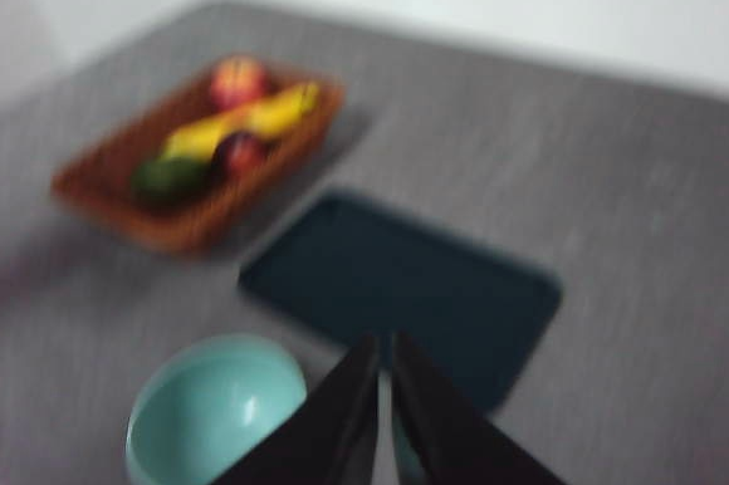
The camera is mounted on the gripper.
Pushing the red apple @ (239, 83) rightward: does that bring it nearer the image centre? yes
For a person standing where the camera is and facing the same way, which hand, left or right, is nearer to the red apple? left
